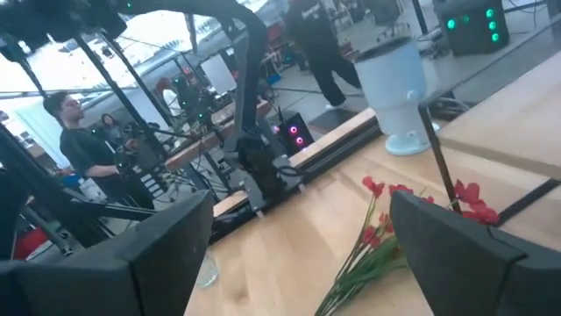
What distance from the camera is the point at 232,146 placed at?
0.58m

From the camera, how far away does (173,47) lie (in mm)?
3884

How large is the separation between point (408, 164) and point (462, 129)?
0.859 feet

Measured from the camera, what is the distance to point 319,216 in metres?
0.51

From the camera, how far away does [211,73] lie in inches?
91.59

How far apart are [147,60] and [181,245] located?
14.378ft

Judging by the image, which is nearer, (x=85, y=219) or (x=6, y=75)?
(x=85, y=219)

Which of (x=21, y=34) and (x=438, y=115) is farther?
(x=438, y=115)

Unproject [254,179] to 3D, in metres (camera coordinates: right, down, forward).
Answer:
(-0.055, 0.048, 0.619)

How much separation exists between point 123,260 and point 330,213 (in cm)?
46.0

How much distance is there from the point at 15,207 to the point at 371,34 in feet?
15.10

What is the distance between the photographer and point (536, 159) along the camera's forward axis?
0.596 ft

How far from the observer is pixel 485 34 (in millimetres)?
2945

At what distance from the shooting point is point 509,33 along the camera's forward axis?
9.516 ft

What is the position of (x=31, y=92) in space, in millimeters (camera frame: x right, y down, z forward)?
(-3301, -865, 3704)

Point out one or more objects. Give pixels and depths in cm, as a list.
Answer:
- sprig [377, 241]: 35.3 cm

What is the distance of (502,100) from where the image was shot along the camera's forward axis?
0.26m

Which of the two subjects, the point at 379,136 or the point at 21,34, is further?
the point at 379,136
